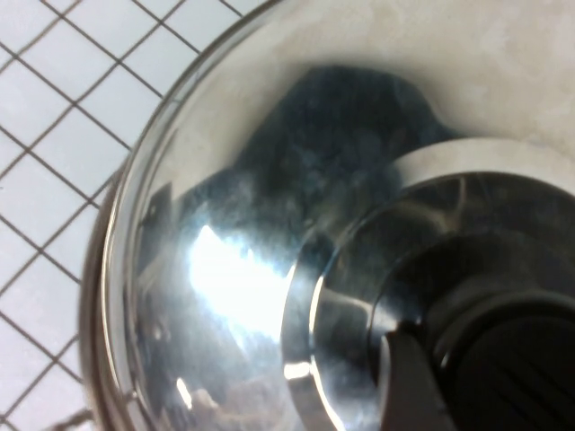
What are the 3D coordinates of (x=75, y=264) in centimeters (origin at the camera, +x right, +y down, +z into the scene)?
(-12.2, 2.1, 31.7)

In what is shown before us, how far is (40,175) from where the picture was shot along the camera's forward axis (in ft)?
1.073

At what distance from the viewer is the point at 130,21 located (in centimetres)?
35.7

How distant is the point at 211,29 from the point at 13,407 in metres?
0.257

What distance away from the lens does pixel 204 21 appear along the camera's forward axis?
1.191 feet

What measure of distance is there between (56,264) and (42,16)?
16.2cm

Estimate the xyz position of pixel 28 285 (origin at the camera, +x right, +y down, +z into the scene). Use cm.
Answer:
(-14.6, 3.3, 31.1)

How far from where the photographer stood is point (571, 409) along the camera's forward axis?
0.364 ft

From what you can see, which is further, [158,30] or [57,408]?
[158,30]

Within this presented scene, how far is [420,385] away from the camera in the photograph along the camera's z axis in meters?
0.091

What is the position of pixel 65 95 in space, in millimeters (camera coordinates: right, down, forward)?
(-136, -82, 340)

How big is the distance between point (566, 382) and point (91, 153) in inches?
11.53

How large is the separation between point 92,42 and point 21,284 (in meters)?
0.157

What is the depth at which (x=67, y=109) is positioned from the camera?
0.339m

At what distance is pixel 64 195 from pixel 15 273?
0.171ft

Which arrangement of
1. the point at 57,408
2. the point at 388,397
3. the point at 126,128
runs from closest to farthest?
the point at 388,397
the point at 57,408
the point at 126,128

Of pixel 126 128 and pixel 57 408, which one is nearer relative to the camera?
pixel 57 408

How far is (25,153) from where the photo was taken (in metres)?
0.329

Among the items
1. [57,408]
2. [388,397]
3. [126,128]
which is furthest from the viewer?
[126,128]

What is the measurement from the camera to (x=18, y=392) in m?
0.297

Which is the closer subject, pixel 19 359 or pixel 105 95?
pixel 19 359

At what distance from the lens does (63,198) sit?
0.325 meters
